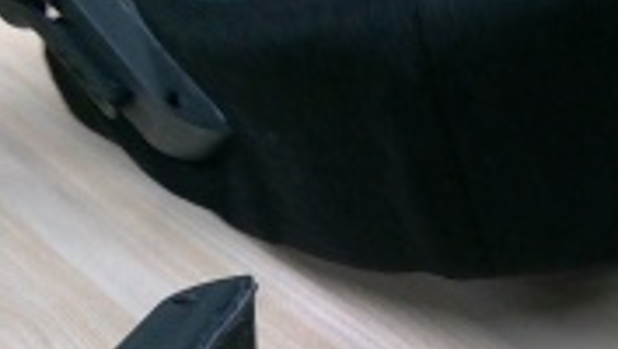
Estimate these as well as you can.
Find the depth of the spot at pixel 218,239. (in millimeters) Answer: approx. 239 mm
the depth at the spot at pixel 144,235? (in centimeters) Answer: approx. 25.1 cm
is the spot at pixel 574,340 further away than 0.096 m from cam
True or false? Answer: true
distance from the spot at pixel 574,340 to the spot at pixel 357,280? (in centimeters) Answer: approx. 6.3 cm
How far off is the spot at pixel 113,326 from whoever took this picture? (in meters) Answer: approx. 0.224 m
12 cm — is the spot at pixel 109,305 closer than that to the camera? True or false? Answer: false
